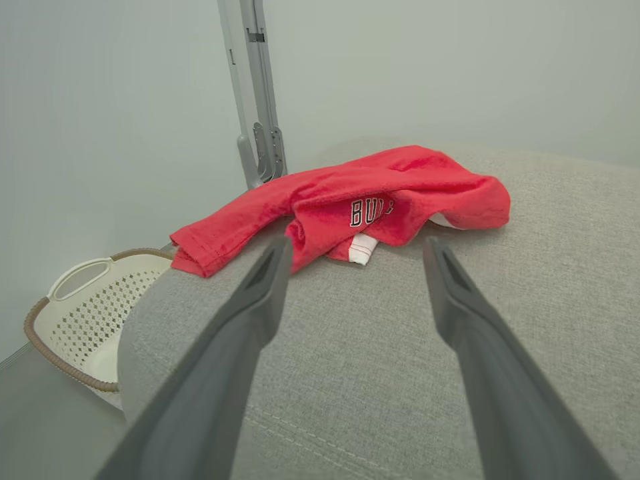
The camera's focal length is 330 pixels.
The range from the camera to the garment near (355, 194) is 27 centimetres.
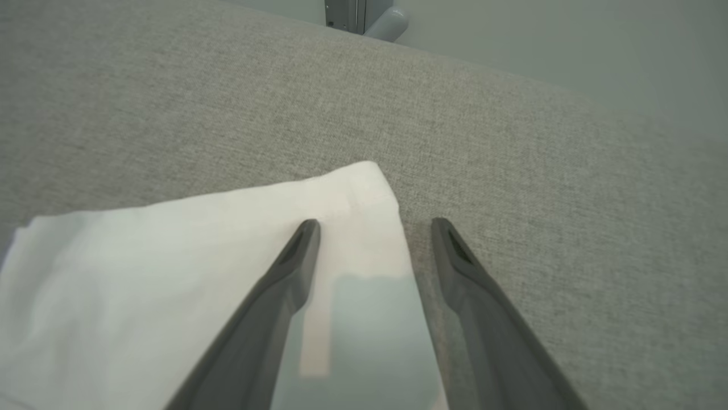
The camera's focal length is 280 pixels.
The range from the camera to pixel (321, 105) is 14 centimetres.
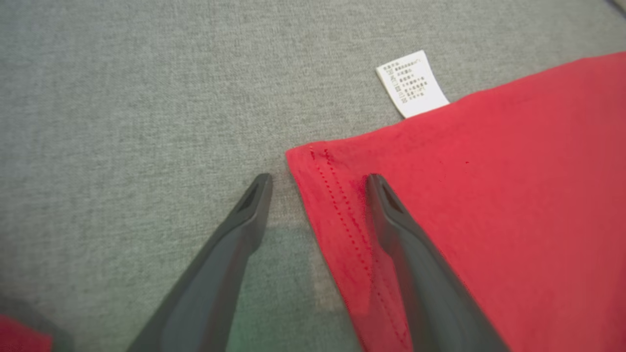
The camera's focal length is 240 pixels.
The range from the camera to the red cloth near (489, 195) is 11 centimetres.
